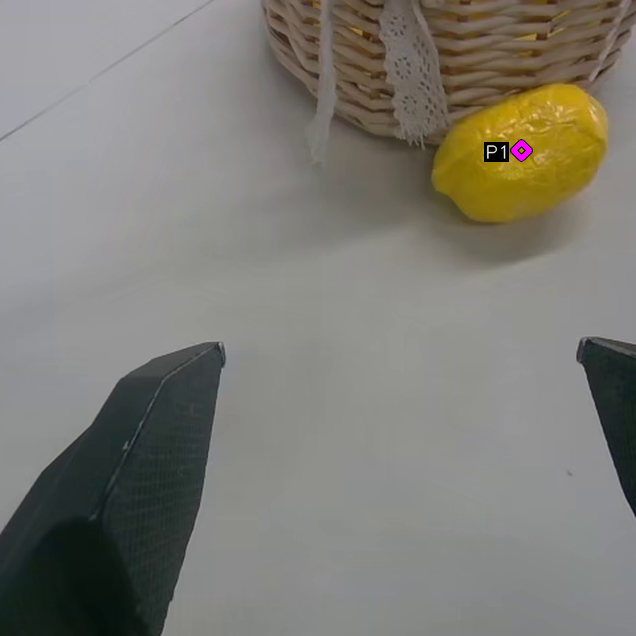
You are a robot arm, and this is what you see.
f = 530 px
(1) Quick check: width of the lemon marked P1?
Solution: 49 mm
